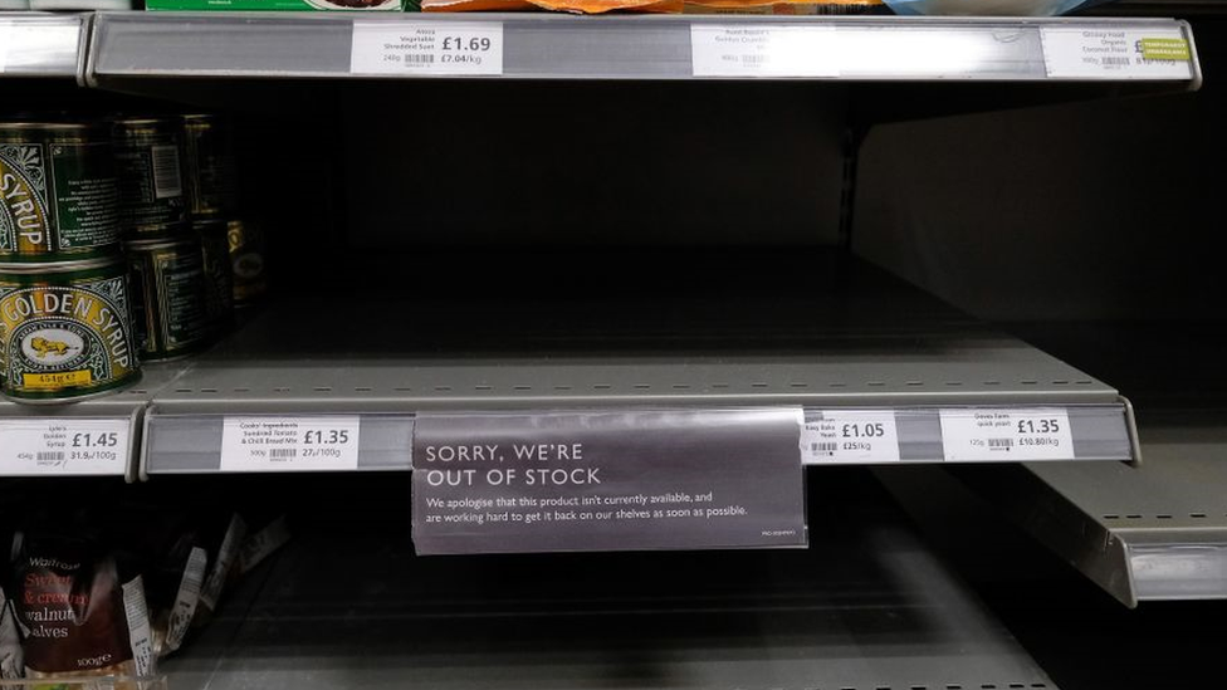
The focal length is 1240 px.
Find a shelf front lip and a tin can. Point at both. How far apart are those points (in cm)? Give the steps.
Shelf front lip: pixel (577, 35), depth: about 78.0 cm
Tin can: pixel (169, 295), depth: about 89.0 cm
Offset across the image: about 33.6 cm
Depth offset = 89.0 - 78.0 = 11.0 cm
Straight-line distance = sqrt(offset across the image^2 + depth offset^2) = sqrt(33.6^2 + 11.0^2) = 35.4 cm
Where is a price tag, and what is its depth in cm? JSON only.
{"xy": [428, 48], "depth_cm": 77.2}
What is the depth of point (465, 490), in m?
0.830
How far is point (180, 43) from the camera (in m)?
0.769
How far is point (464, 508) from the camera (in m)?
0.832
